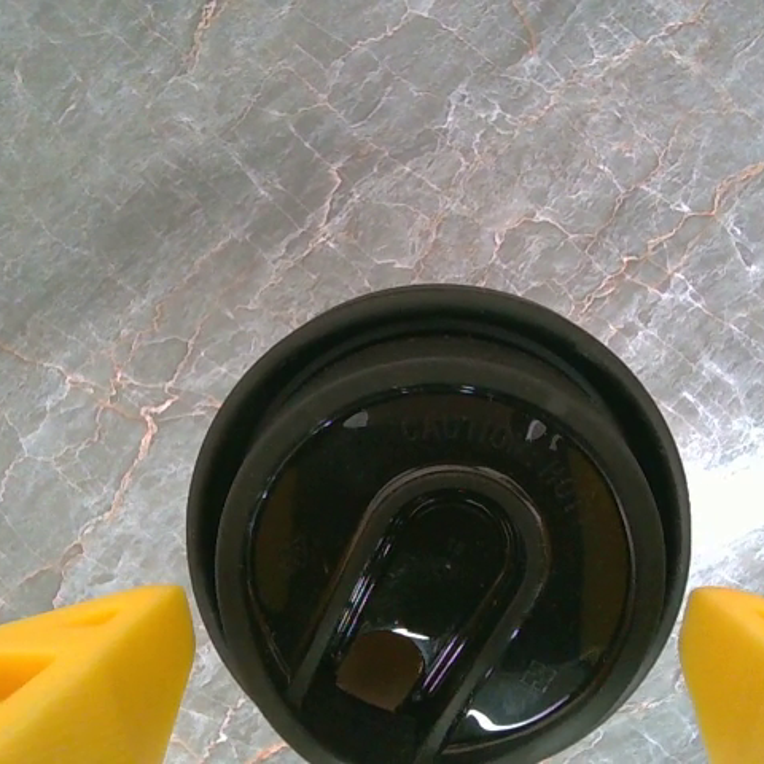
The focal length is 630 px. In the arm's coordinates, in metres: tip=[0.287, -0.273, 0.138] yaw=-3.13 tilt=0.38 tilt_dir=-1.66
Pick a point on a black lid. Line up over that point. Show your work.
Black lid: pixel (440, 510)
Spot straight below the gripper: (433, 594)
Error right in the image ≈ 0.001 m
Error up in the image ≈ 0.015 m
Image right, in the arm's axes = (cos(yaw), sin(yaw)) = (cos(-3.13), sin(-3.13)) = (-1.000, -0.012)
Image up, in the arm's axes = (-sin(yaw), cos(yaw)) = (0.012, -1.000)
Move = error right · image right + error up · image up = 0.001 · (-1.000, -0.012) + 0.015 · (0.012, -1.000) = (-0.001, -0.015) m
Target = tip + move = (0.287, -0.273) + (-0.001, -0.015) = (0.286, -0.288) m
Distance to move = √((-0.001)² + (-0.015)²) = 0.015 m
Already lined up (within 0.02 m)? 0.015 < 0.02, so yes
